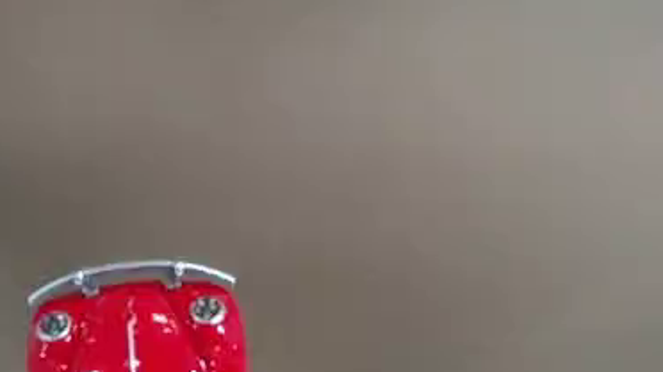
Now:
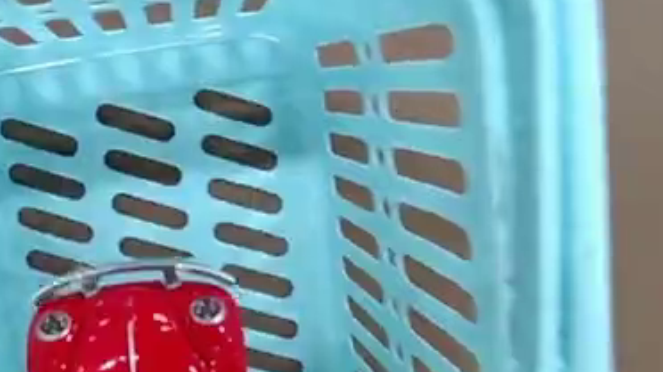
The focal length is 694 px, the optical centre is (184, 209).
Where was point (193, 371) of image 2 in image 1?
moved
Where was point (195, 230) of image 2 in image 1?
out of view
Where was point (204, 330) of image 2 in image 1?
moved
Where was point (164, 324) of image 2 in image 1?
moved
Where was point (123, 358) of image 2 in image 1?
moved
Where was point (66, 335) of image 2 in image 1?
moved
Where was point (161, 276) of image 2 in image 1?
moved
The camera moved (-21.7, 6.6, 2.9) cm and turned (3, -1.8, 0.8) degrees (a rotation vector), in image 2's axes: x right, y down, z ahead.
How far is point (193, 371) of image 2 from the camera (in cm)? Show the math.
Match in image 1: it moved, so can't triangulate
Depth ≈ 13.0 cm
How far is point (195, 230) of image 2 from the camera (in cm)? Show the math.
Match in image 1: out of view, so can't triangulate
Depth ≈ 34.1 cm
